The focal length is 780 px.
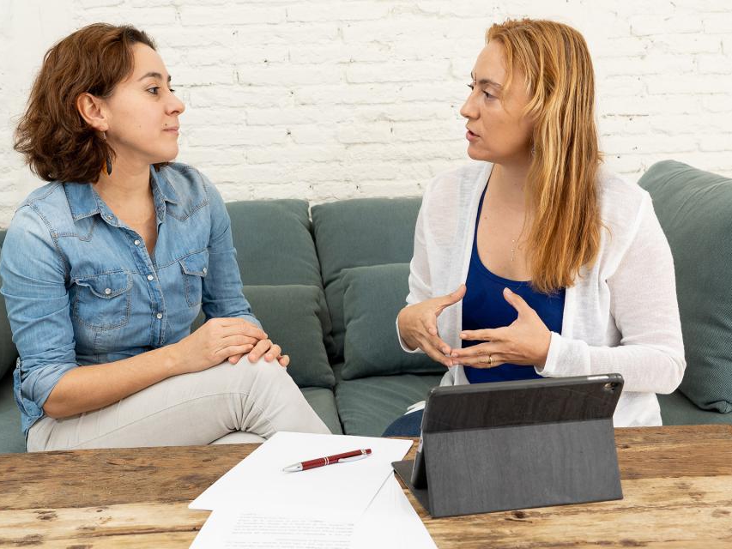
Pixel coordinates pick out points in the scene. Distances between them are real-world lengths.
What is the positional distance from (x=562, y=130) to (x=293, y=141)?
1400 millimetres

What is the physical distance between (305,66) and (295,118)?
0.18 metres

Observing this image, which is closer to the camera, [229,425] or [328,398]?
[229,425]

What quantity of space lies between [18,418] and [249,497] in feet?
3.95

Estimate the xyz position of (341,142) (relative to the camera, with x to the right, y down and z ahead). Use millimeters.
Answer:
(-86, -471, 2796)

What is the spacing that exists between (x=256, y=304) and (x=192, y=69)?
947mm

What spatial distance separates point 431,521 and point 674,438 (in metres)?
0.48

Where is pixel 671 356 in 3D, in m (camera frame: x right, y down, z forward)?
(0.58, 0.15, 1.48)

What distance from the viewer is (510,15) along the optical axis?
276 cm

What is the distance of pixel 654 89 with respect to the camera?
284cm

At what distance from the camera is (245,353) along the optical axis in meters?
1.53

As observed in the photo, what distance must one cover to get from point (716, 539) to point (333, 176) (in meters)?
2.07

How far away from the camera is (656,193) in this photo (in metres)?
2.32

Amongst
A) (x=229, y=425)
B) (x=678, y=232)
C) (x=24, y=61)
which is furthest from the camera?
(x=24, y=61)

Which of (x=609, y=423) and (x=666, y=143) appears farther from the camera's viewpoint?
(x=666, y=143)

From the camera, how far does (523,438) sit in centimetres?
104

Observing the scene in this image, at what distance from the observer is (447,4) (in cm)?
272

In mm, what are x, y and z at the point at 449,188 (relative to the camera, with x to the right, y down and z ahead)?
(190, -197, 1792)

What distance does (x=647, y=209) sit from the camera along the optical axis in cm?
156

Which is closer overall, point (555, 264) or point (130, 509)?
point (130, 509)

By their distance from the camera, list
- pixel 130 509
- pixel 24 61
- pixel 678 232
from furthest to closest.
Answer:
1. pixel 24 61
2. pixel 678 232
3. pixel 130 509

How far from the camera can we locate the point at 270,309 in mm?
2283

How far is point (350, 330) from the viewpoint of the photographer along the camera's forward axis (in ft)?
7.71
